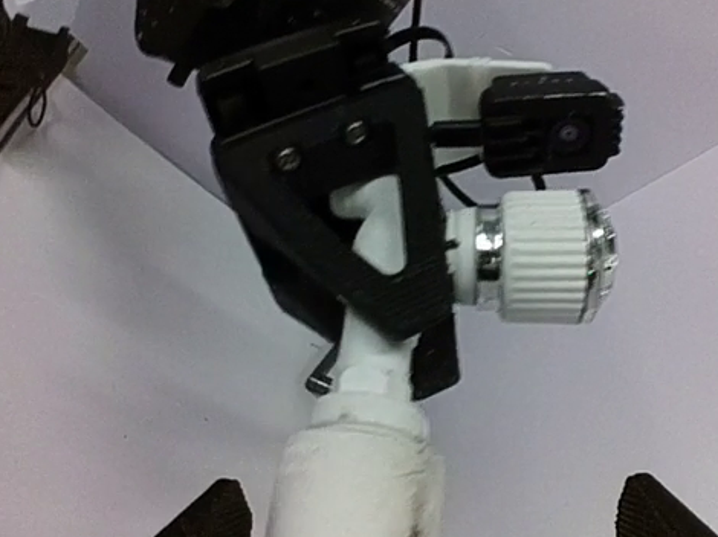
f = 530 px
**Question:** Give the straight-line distance between the knob at (546, 257) and the tool tip. Answer in centimeters. Roughly is fine. Answer in JSON.
**Answer:** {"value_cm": 6}

**Question:** Q: lateral offset of the fitting at (352, 499) from the end effector's fingertips. Answer in centimeters. Roughly is fine. Answer in JSON. Use signs: + is right.
**Answer:** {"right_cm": -2}

**Question:** From this vantage point, how far off is the fitting at (352, 499), in centimeters? Roughly is fine. Answer in JSON.
**Answer:** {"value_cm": 9}

